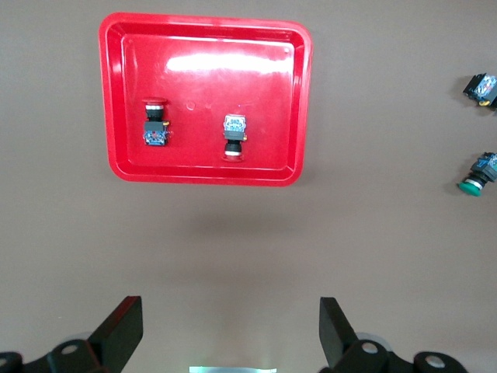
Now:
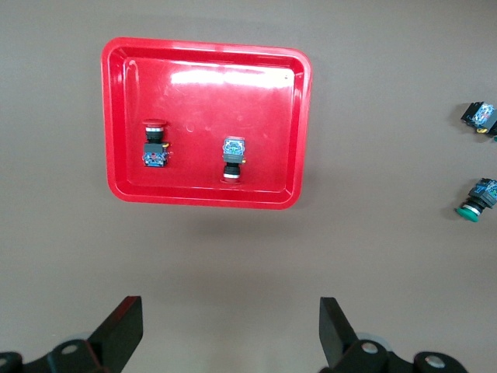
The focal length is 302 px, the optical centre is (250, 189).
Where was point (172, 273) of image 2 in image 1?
[175, 253]
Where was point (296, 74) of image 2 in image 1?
[296, 49]
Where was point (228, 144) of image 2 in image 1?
[229, 121]
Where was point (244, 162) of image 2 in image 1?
[245, 139]
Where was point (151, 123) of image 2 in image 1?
[150, 100]
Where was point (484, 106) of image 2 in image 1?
[486, 78]
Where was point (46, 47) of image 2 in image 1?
[42, 24]
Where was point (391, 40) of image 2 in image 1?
[393, 12]
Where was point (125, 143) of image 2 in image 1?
[125, 122]
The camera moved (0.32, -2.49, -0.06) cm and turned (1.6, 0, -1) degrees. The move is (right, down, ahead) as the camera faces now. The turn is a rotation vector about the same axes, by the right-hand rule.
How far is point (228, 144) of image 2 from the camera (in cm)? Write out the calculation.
In image 1: (229, 121)
Lens distortion: small
Corrected for the turn = (229, 121) rotated by (-1.6, 0, 1) degrees = (230, 129)
Shift in y = 129 - 144 = -15 px
Pixels from centre = 129 - 189 = -60 px
Depth = (focal length × move down - pixels from centre × move ahead) / shift = (302 × (-2.49) - (-60) × (-0.06)) / (-15) = (-751.98 - 3.6) / (-15) = -755.58 / (-15) = 50.4 cm
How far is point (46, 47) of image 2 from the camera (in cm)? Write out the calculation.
In image 1: (42, 24)
Lens distortion: small
Corrected for the turn = (42, 24) rotated by (-1.6, 0, 1) degrees = (48, 31)
Shift in y = 31 - 47 = -16 px
Pixels from centre = 31 - 189 = -158 px
Depth = (focal length × move down - pixels from centre × move ahead) / shift = (302 × (-2.49) - (-158) × (-0.06)) / (-16) = (-751.98 - 9.48) / (-16) = -761.46 / (-16) = 47.6 cm
